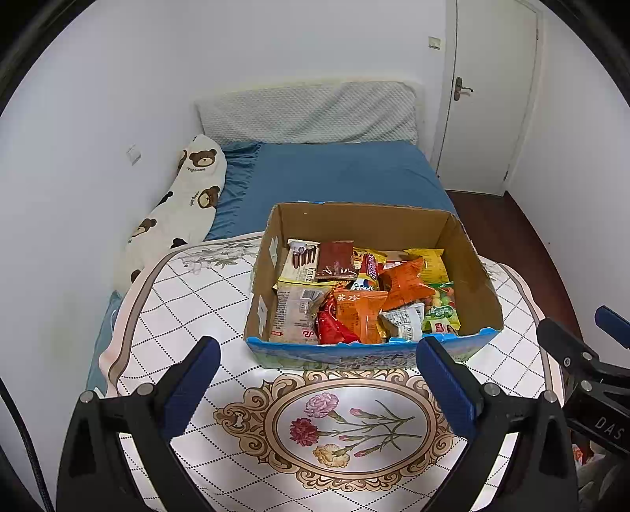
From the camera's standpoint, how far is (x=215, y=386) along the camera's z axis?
313 mm

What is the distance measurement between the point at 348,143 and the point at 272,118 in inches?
21.62

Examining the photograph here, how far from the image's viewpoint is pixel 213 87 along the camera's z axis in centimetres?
120.4

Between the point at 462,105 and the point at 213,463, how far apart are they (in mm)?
2193

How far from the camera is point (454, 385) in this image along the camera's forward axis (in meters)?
0.07

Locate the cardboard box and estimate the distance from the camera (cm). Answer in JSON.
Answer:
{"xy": [366, 221], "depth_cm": 42.7}

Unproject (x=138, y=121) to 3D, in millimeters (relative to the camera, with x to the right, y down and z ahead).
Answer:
(-924, -752, 798)

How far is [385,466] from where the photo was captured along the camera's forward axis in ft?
0.85

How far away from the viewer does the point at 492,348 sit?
335 mm

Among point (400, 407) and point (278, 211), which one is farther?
point (278, 211)

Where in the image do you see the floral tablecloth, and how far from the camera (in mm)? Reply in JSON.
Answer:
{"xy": [189, 311], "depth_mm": 369}

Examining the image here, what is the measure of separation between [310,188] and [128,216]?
92.5 cm

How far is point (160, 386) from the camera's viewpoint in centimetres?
6.6

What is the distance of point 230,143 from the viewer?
4.916 ft

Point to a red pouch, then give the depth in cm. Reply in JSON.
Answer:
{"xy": [333, 329], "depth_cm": 31.3}

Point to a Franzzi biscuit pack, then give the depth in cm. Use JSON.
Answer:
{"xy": [301, 262], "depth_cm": 41.7}

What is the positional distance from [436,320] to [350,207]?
239 millimetres

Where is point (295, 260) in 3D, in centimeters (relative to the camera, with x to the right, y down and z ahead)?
(-4.0, -1.4, 42.0)

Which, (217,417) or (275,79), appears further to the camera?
(275,79)

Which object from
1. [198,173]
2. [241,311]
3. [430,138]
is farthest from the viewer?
[430,138]

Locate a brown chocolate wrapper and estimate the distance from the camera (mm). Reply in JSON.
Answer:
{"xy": [336, 258], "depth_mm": 402}

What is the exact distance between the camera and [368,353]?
267mm
